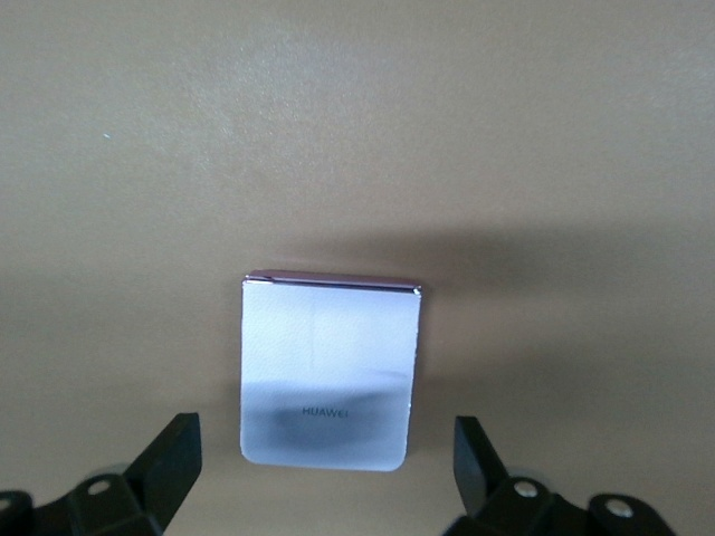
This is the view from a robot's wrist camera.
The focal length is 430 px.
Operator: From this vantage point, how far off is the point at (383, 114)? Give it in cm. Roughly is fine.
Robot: 18
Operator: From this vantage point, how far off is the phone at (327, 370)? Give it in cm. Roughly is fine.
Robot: 18
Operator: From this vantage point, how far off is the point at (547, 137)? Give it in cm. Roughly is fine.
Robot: 18
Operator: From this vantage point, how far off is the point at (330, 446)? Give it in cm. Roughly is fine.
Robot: 19
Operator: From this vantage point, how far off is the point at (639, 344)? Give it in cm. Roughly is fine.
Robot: 19
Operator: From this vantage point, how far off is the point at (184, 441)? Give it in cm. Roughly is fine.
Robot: 14
